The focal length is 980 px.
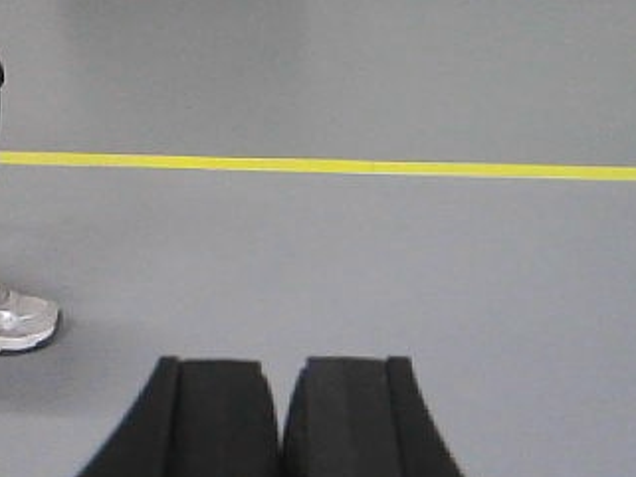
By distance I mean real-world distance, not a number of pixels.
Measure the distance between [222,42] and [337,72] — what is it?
14.87 inches

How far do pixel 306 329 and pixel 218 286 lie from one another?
193mm

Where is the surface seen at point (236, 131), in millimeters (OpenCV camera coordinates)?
(-179, -237, 2140)

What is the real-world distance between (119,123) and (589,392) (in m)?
1.24

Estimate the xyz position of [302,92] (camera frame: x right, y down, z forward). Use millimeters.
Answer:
(-37, -348, 2297)

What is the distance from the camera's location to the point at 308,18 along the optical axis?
2688mm

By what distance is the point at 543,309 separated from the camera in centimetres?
157.3

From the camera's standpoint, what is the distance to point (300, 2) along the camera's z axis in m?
2.80

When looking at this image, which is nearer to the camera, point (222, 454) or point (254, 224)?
point (222, 454)

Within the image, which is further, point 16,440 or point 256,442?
point 16,440

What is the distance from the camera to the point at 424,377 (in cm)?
144.7

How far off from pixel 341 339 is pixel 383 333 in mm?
66

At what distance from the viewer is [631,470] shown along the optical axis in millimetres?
1292

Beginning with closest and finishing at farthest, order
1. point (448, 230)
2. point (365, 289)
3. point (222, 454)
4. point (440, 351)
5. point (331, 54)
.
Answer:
1. point (222, 454)
2. point (440, 351)
3. point (365, 289)
4. point (448, 230)
5. point (331, 54)

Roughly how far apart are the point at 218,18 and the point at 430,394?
1615mm

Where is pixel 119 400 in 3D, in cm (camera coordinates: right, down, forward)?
(-28.5, 23.3, 142.2)

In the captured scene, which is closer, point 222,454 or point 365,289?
point 222,454

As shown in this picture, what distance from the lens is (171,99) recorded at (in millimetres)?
2284

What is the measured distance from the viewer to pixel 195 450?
4.35 inches

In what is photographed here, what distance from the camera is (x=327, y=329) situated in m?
1.55

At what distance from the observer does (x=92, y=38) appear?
8.671ft

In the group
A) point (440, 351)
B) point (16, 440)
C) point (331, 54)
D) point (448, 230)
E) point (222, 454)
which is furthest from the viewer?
point (331, 54)

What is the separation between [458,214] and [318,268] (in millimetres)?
305
